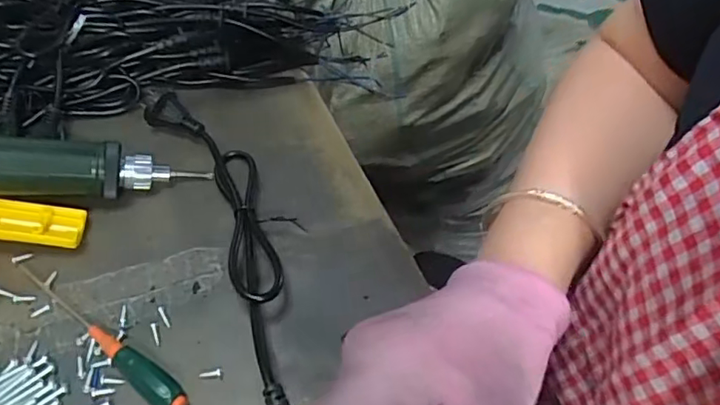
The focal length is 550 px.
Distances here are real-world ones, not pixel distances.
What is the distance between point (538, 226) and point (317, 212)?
167mm

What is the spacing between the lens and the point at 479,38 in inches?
25.66

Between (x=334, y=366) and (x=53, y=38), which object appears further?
(x=53, y=38)

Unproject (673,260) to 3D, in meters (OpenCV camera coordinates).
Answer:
(0.120, 0.022, 0.239)

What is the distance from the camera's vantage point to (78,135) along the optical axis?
439 millimetres

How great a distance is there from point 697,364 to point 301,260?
22.4cm

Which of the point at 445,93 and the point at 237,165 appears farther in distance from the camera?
the point at 445,93

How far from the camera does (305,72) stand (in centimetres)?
50.2

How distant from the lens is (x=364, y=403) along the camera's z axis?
229 mm

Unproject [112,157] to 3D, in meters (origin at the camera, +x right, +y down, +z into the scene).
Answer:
(-0.180, -0.032, 0.374)

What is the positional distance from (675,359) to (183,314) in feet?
0.843

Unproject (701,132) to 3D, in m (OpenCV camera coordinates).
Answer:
(0.135, -0.029, 0.241)

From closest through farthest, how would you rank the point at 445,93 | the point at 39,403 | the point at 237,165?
the point at 39,403 < the point at 237,165 < the point at 445,93

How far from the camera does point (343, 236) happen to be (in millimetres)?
400

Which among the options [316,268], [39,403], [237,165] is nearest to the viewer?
[39,403]

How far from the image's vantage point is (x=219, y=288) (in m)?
0.360

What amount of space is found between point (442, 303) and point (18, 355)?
255mm

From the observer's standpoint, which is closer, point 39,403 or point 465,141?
point 39,403

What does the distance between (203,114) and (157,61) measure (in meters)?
0.066

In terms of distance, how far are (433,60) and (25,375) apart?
0.505 meters

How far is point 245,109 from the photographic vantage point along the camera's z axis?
0.465 metres

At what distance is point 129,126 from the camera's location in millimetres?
448

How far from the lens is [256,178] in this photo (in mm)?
419
